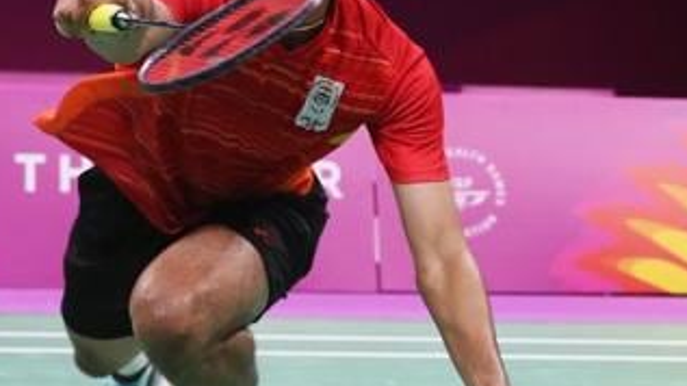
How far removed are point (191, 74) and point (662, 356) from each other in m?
3.99

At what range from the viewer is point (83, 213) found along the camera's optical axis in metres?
3.87

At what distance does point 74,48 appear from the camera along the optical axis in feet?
46.8

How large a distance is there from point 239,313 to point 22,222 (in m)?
4.39

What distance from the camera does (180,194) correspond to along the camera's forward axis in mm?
3648

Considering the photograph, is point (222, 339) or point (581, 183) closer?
point (222, 339)

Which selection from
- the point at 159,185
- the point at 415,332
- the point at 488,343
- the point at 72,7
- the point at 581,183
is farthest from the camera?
the point at 581,183

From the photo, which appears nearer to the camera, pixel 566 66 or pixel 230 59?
pixel 230 59

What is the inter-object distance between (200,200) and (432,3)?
1128cm

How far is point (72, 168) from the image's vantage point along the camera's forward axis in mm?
7640

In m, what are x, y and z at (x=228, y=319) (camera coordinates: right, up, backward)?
(-0.22, -0.25, -3.35)

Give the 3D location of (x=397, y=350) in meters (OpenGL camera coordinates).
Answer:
(0.19, -0.57, -6.28)

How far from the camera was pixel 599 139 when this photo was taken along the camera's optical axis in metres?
8.09

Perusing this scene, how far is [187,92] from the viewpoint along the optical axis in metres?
3.38

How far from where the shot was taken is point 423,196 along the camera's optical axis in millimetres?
3327

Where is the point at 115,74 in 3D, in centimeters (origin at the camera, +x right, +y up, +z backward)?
(-48, 25, -365)

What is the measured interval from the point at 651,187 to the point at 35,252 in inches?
111

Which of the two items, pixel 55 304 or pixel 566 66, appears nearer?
pixel 55 304

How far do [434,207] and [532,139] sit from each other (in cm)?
476

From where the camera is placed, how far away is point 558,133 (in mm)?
8055

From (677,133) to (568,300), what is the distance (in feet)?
3.15

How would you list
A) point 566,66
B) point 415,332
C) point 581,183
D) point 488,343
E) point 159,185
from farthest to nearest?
point 566,66
point 581,183
point 415,332
point 159,185
point 488,343

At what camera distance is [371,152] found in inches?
309
